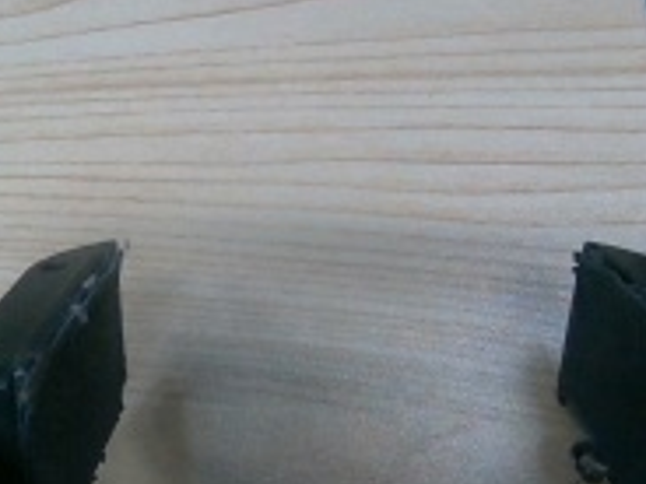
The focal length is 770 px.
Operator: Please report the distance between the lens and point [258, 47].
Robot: about 0.149 m
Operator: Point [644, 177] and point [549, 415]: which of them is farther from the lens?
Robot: point [644, 177]
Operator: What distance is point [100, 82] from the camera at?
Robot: about 0.146 m
